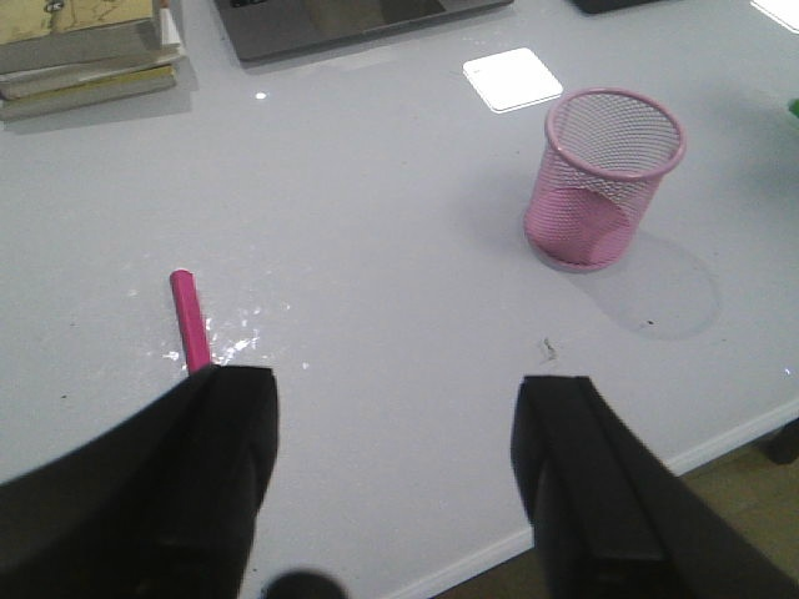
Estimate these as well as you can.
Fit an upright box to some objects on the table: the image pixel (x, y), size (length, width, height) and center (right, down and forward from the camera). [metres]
1. pink mesh pen holder: [607, 155], [0.085, 0.083, 0.101], [0.138, -0.080, 0.430] m

